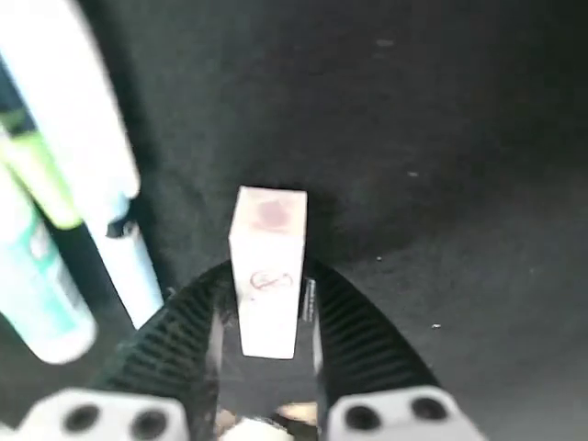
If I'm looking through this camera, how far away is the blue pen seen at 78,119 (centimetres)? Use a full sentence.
Seen from the camera, the blue pen seen at 78,119 lies at a depth of 8.3 centimetres.
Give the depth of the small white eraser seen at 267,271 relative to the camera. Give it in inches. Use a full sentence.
The small white eraser seen at 267,271 lies at roughly 4.2 inches from the camera.
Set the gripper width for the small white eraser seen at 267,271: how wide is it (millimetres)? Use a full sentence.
The real width of the small white eraser seen at 267,271 is roughly 18 millimetres.
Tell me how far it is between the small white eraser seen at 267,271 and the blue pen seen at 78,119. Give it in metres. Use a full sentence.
The 3D distance between the small white eraser seen at 267,271 and the blue pen seen at 78,119 comes to 0.055 metres.
